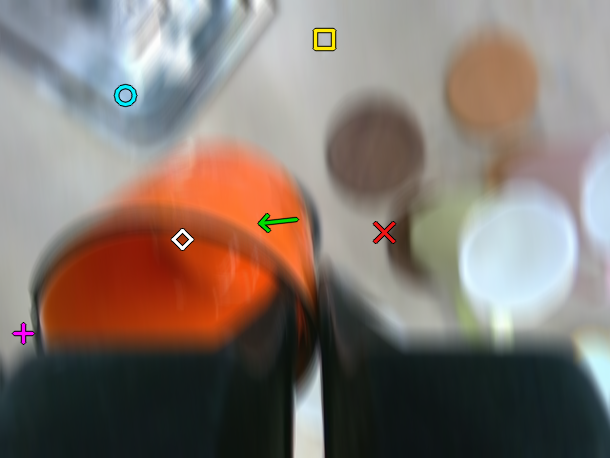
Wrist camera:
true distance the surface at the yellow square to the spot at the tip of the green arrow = 10.1 in
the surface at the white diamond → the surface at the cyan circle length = 7.5 in
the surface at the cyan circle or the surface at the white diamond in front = the surface at the white diamond
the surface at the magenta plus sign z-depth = 12.3 in
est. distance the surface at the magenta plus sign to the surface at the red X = 12.8 in
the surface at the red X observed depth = 13.6 in
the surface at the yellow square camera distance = 12.4 in
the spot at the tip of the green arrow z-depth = 4.6 in
